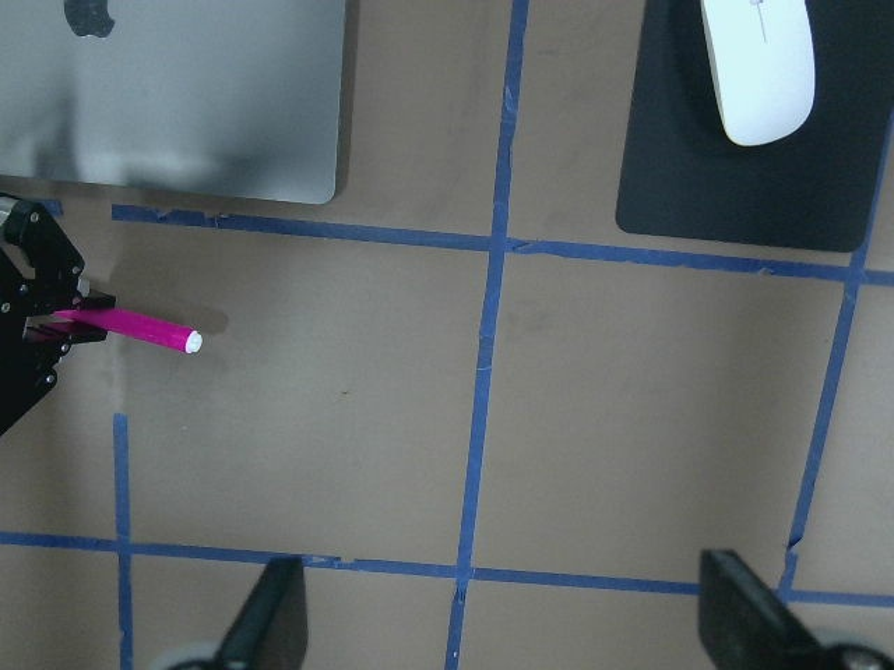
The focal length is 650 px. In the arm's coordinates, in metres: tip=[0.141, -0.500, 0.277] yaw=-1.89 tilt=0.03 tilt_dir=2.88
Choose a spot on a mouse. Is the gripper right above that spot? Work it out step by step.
Mouse: at (757, 63)
Where the gripper would land: (467, 359)
Gap right in the picture ≈ 0.171 m
Gap up in the picture ≈ 0.180 m
Picture right, in the arm's axes = (cos(yaw), sin(yaw)) = (cos(-1.89), sin(-1.89)) = (-0.314, -0.949)
Picture up, in the arm's axes = (-sin(yaw), cos(yaw)) = (0.949, -0.314)
Move = gap right × picture right + gap up × picture up = 0.171 × (-0.314, -0.949) + 0.180 × (0.949, -0.314) = (0.117, -0.219) m
Target = tip + move = (0.141, -0.500) + (0.117, -0.219) = (0.258, -0.719) m
Length of the move = √(0.117² + (-0.219)²) = 0.248 m
Lined up (within 0.02 m)? 0.248 ≥ 0.02, so no
